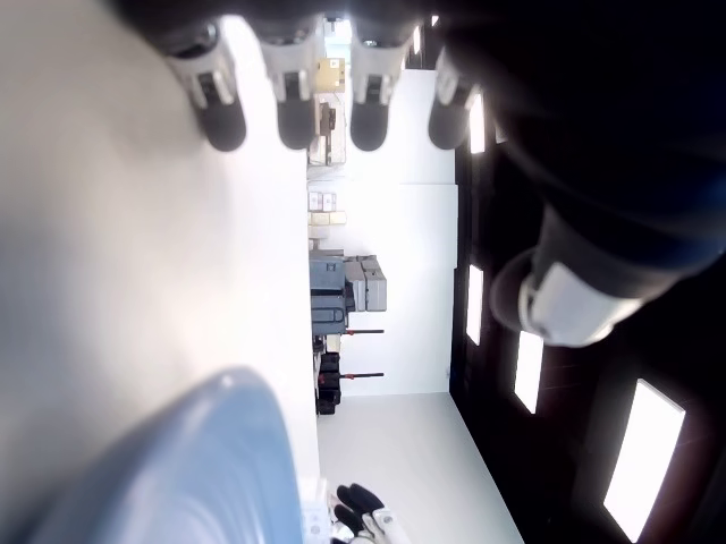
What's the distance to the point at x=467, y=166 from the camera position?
I'd estimate 3.81 m.
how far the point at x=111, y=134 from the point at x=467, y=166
It comes to 3.97 m.
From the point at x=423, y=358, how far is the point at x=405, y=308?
Roughly 0.50 m.
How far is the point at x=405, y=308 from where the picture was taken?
Depth: 4.04 m.
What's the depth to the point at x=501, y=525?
About 2.80 m from the camera.
